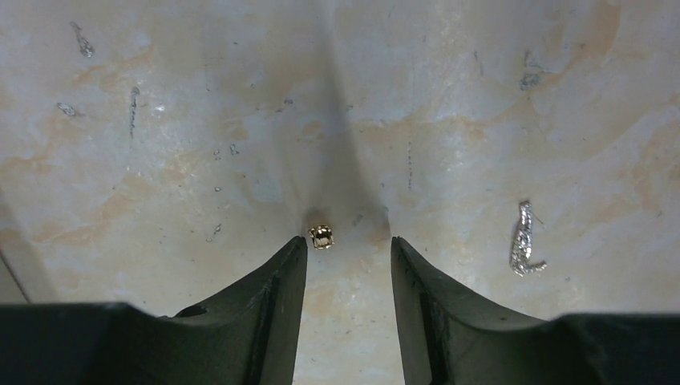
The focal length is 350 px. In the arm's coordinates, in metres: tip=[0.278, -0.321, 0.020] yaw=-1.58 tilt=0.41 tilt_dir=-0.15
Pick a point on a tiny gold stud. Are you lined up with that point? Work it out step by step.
Tiny gold stud: at (321, 237)
Where the gripper would land: (344, 230)
Offset right in the picture ≈ -0.010 m
Offset up in the picture ≈ -0.002 m
Picture right, in the arm's axes = (cos(yaw), sin(yaw)) = (cos(-1.58), sin(-1.58)) = (-0.009, -1.000)
Picture up, in the arm's axes = (-sin(yaw), cos(yaw)) = (1.000, -0.009)
Move = offset right × picture right + offset up × picture up = -0.010 × (-0.009, -1.000) + (-0.002) × (1.000, -0.009) = (-0.002, 0.010) m
Target = tip + move = (0.278, -0.321) + (-0.002, 0.010) = (0.276, -0.311) m
Distance to move = √((-0.002)² + 0.010²) = 0.010 m
Lined up (within 0.02 m)? 0.010 < 0.02, so yes
